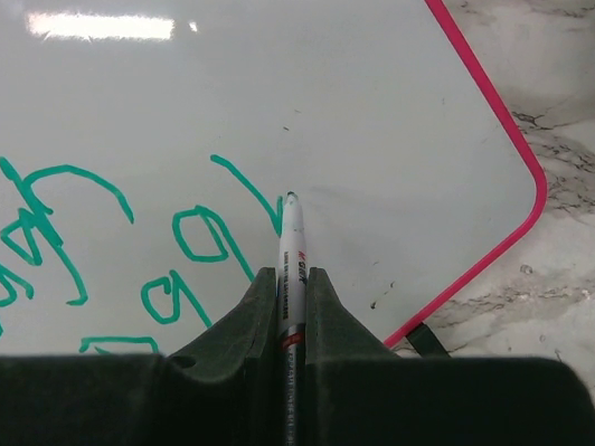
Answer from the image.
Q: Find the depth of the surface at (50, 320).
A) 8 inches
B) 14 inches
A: A)
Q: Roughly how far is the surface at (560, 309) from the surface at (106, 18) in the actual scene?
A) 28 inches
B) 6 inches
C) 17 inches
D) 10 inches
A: D)
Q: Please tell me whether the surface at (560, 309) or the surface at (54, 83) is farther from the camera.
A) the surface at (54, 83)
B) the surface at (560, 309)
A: B)
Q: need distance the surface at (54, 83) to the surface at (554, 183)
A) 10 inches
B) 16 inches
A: A)
